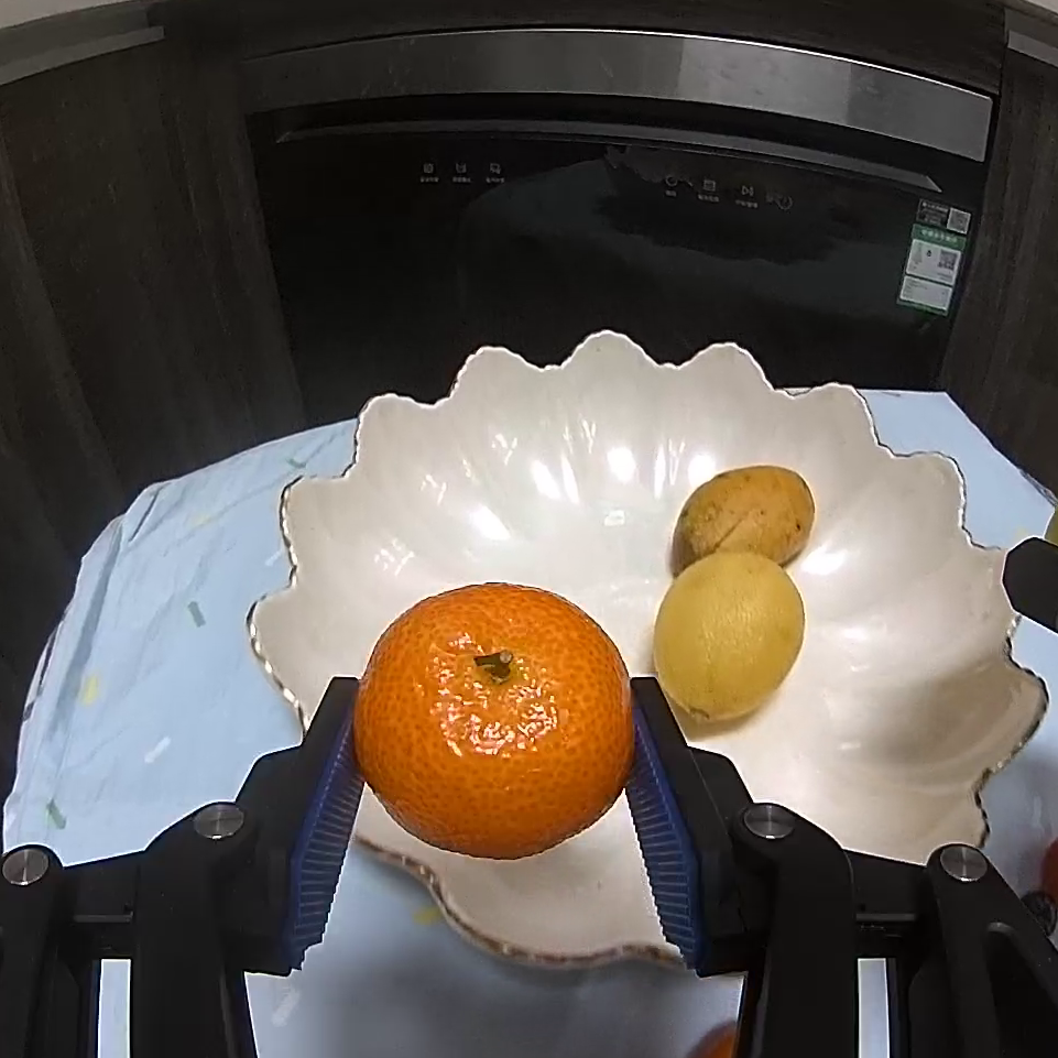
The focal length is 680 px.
Question: As the image shows it, is the lemon at (729, 630) left or right of the orange at (490, 709)?
Answer: right

Question: quick one: does the lemon at (729, 630) move right or left to get to the white scalloped bowl at (557, 476)?
Answer: left

Question: To be placed on the orange at (490, 709), does the white scalloped bowl at (557, 476) have to go down or up in the frame?
Answer: down

Question: Quick check: is the orange at (490, 709) less than 4 in wide? Yes or no?
Answer: yes

